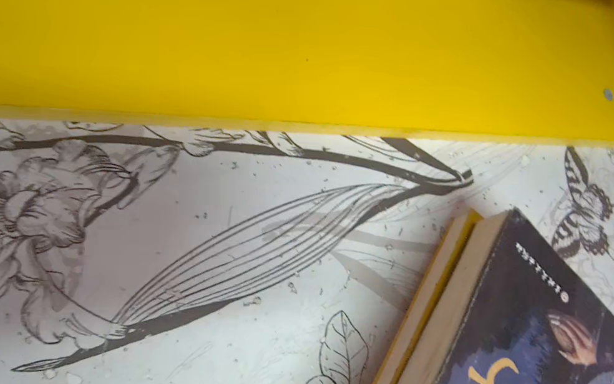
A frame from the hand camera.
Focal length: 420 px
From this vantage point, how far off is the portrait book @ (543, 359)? Depth: 218 millimeters.
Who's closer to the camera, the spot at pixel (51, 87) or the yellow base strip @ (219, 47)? Closer: the spot at pixel (51, 87)
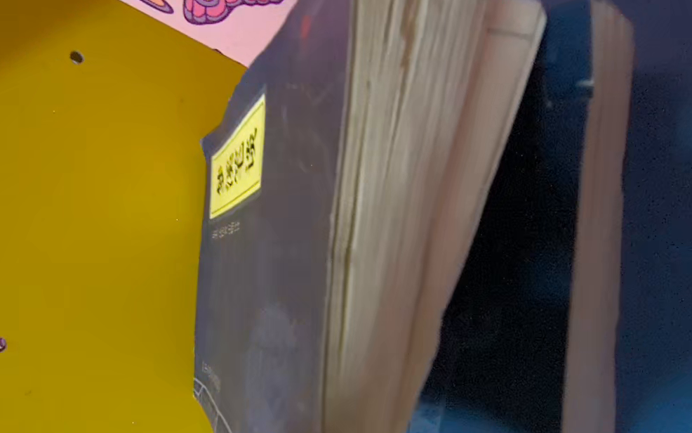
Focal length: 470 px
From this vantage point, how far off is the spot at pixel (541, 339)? Depth: 109 millimeters.
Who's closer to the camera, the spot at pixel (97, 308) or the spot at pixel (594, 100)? Closer: the spot at pixel (594, 100)
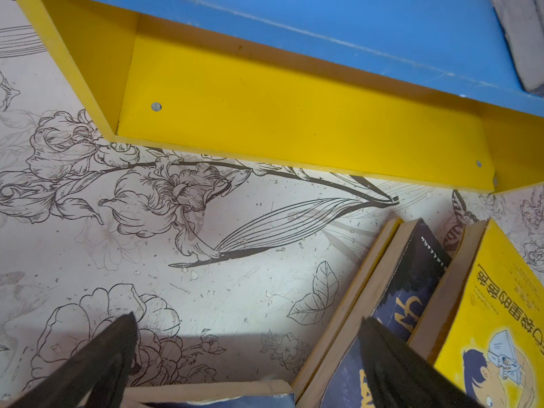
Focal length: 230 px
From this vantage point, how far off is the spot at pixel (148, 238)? Depth: 196 millimeters.
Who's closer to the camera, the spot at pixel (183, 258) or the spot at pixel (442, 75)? Closer: the spot at pixel (442, 75)
